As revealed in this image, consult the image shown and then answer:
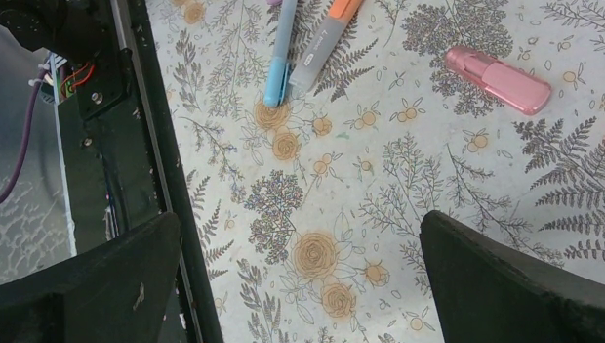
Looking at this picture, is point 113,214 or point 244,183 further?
point 113,214

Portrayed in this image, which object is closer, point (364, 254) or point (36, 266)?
point (364, 254)

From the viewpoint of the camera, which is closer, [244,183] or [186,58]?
[244,183]

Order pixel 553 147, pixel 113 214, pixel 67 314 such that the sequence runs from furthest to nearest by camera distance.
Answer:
pixel 113 214, pixel 553 147, pixel 67 314

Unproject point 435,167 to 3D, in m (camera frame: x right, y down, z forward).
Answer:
(0.108, -0.003, 0.342)

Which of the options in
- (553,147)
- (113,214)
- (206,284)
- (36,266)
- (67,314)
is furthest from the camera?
(36,266)

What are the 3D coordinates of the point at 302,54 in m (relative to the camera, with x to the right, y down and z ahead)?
(0.000, -0.116, 0.417)

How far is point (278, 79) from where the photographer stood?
402 mm

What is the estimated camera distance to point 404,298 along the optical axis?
32.8 cm

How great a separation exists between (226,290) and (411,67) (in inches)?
10.26

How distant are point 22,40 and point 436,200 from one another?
18.07 inches

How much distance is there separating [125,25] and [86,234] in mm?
265

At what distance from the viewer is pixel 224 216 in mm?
409

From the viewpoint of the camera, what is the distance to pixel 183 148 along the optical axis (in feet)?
1.470

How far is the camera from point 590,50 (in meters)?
0.316

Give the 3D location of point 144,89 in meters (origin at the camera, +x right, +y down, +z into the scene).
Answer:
(-0.189, -0.098, 0.504)

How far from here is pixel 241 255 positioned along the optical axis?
0.392 metres

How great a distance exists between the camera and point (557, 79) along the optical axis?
0.321m

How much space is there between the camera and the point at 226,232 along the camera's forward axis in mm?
404

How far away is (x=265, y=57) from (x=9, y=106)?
41.1 centimetres

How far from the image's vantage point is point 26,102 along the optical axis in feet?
1.896

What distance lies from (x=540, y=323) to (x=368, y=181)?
28.7cm

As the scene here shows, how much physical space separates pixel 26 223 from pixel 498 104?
54.1 centimetres
